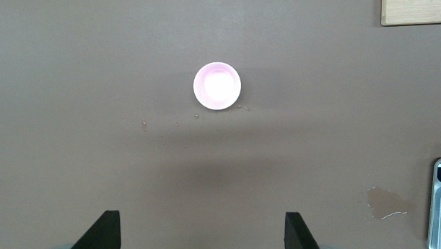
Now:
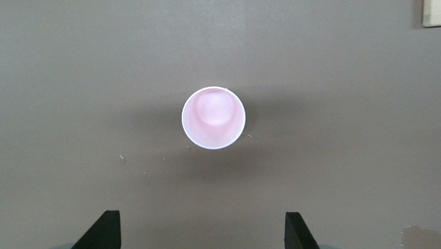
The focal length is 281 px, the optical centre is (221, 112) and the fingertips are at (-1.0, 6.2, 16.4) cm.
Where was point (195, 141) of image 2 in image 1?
[203, 104]
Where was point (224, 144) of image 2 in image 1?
[225, 106]
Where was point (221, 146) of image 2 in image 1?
[222, 107]
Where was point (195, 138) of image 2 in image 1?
[203, 102]
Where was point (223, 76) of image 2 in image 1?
[225, 59]
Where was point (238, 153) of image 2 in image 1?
[235, 122]
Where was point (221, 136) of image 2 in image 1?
[222, 103]
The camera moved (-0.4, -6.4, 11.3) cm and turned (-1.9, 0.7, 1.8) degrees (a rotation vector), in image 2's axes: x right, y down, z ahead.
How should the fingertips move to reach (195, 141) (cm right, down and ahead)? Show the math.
In image 1: (203, 104)
Lens distortion: small
Without the rotation = (203, 104) rotated by (1.9, -0.7, -1.8) degrees = (199, 95)
Shift in y = 95 - 141 = -46 px
Pixels from centre = 95 - 112 = -17 px
Depth = (focal length × move down - pixels from centre × move ahead) / shift = (281 × (-6.4) - (-17) × 11.3) / (-46) = (-1798.4 - (-192.1)) / (-46) = -1606.3 / (-46) = 34.9 cm
Right of the camera = (x - centre x) × depth / focal length = (195 - 221) × 34.9 / 281 = -3.2 cm
Down from the camera = (y - centre y) × depth / focal length = (141 - 112) × 34.9 / 281 = 3.6 cm
From the fingertips = (right, down, depth) - fingertips = (-3.2, 3.6, 34.9) - (-1.0, 6.2, 16.4) = (-2.2, -2.6, 18.5) cm
Would closing now pinch that exact spot? no
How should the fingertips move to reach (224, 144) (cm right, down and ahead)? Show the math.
In image 1: (225, 106)
Lens distortion: small
Without the rotation = (225, 106) rotated by (1.9, -0.7, -1.8) degrees = (221, 97)
Shift in y = 97 - 144 = -47 px
Pixels from centre = 97 - 112 = -15 px
Depth = (focal length × move down - pixels from centre × move ahead) / shift = (281 × (-6.4) - (-15) × 11.3) / (-47) = (-1798.4 - (-169.5)) / (-47) = -1628.9 / (-47) = 34.7 cm
Right of the camera = (x - centre x) × depth / focal length = (224 - 221) × 34.7 / 281 = 0.4 cm
Down from the camera = (y - centre y) × depth / focal length = (144 - 112) × 34.7 / 281 = 4.0 cm
From the fingertips = (right, down, depth) - fingertips = (0.4, 4.0, 34.7) - (-1.0, 6.2, 16.4) = (1.4, -2.2, 18.3) cm
Would closing now pinch that exact spot? no
